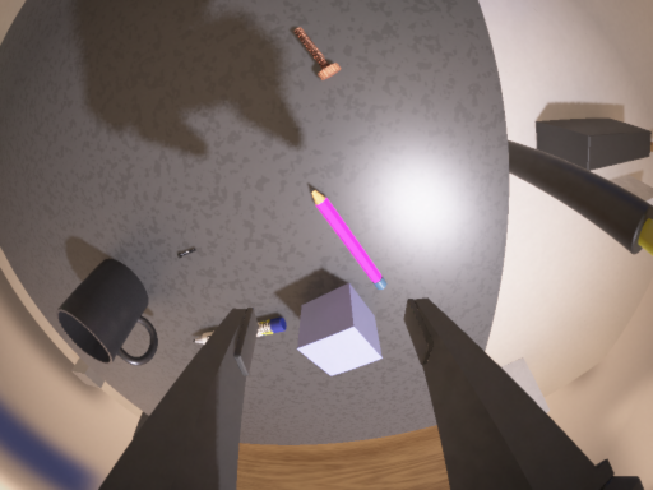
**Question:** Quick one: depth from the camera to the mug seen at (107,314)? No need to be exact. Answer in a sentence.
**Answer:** I'd say 17 centimeters.

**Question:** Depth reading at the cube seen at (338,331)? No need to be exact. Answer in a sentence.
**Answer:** That's 19 centimeters.

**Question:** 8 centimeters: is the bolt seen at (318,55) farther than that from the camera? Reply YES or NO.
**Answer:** YES.

